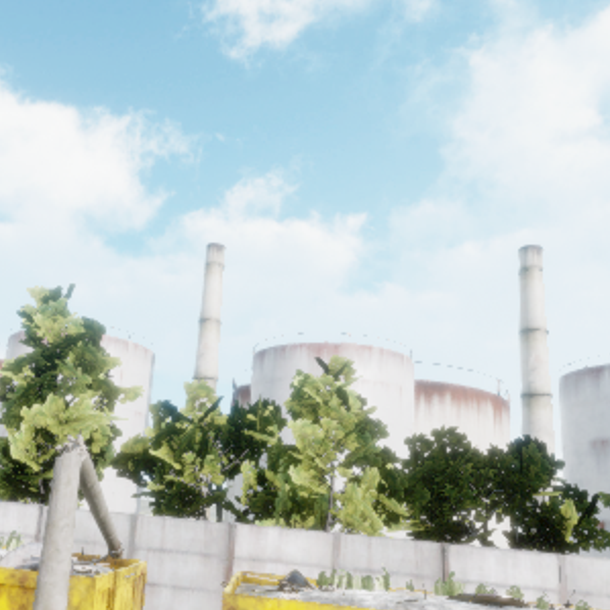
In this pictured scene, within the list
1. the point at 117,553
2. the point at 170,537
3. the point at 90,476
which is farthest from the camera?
the point at 170,537

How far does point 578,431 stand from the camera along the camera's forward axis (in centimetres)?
5497

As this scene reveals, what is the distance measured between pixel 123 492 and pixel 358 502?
116 ft

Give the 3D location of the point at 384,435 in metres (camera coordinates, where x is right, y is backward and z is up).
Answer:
(2.41, -22.00, -4.42)

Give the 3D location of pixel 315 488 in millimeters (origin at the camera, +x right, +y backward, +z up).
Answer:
(195, -20336, -5826)

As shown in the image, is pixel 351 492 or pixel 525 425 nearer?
pixel 351 492

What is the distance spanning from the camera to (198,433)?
25518 mm

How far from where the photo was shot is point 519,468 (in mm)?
24226

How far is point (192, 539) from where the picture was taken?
18.0 metres

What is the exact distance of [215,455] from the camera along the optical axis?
25.4m

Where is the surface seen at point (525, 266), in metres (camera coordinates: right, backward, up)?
(15.70, -53.54, 2.40)

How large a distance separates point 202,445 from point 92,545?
5654mm

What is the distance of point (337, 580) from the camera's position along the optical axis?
14435 millimetres

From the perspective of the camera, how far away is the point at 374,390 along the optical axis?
50498mm

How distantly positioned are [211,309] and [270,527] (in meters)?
34.8

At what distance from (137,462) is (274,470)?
474 cm

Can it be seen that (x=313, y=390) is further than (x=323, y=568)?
Yes

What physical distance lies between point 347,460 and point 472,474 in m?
6.56

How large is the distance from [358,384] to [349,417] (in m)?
29.7

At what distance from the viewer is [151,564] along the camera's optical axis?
17.8 m

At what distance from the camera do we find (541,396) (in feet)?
164

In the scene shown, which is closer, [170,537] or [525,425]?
[170,537]

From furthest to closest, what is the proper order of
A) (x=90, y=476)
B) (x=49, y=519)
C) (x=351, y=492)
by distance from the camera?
1. (x=351, y=492)
2. (x=90, y=476)
3. (x=49, y=519)
